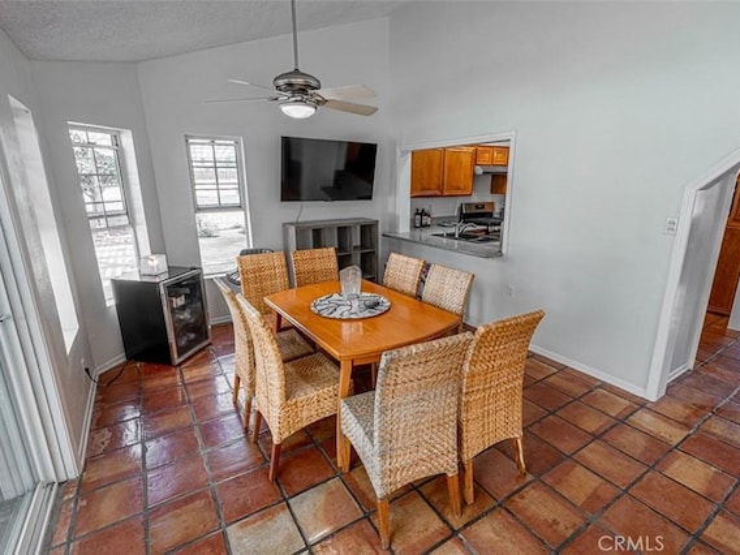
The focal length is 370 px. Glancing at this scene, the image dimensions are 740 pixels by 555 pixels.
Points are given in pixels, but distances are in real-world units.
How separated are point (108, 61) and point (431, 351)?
11.2ft

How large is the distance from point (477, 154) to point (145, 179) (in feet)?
13.8

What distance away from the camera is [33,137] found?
2.40m

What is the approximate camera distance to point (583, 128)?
277 centimetres

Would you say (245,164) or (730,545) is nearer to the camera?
(730,545)

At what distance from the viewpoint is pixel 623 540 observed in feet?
5.37

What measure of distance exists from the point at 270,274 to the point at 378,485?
206 centimetres

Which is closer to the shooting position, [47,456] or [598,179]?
[47,456]

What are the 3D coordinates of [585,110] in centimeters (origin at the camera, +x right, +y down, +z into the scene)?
(159, -124, 273)

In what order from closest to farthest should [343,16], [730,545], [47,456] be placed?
[730,545]
[47,456]
[343,16]

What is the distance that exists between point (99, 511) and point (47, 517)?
0.72 feet

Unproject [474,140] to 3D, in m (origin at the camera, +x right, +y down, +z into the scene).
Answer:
(1.01, -1.32, 3.57)

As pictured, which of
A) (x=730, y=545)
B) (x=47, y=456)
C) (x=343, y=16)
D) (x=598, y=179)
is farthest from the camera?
(x=343, y=16)

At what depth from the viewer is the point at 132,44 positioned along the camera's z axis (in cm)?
269

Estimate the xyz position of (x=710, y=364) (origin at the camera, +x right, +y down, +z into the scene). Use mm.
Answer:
(2908, 739, 3140)

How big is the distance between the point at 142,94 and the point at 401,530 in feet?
12.6

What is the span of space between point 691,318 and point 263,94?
4.35 meters

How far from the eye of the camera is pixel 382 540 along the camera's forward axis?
1.61 m

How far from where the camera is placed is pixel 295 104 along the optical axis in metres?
2.12

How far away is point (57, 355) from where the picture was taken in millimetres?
2084

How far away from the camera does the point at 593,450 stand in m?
2.18

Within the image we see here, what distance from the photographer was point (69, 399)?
215 cm

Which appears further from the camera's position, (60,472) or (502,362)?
(60,472)
